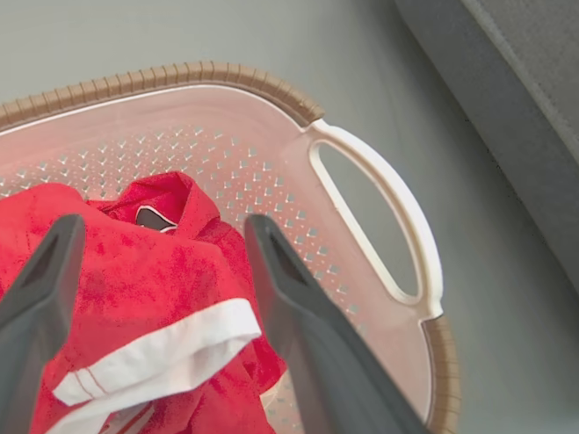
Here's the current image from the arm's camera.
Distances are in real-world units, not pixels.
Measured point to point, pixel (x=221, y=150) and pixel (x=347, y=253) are 98 millimetres apart.
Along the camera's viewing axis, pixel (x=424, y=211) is 454 millimetres out.
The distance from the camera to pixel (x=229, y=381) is 212 millimetres.
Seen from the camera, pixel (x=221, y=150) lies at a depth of 274 millimetres.
